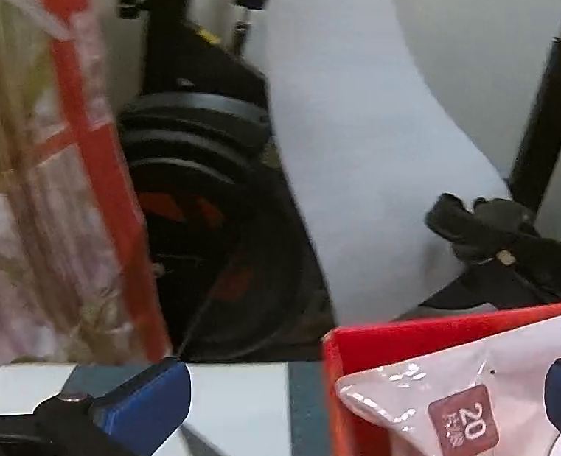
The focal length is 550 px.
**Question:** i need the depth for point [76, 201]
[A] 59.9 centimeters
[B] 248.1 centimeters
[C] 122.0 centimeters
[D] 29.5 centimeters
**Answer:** [A]

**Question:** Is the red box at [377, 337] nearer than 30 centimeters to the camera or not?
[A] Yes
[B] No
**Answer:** [A]

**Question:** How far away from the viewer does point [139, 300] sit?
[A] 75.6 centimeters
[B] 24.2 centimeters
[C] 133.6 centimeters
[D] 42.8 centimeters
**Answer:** [A]

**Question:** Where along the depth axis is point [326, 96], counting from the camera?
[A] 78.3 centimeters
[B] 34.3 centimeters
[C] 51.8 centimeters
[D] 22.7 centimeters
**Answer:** [A]

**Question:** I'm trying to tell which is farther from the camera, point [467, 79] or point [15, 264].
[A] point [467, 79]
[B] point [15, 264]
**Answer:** [A]

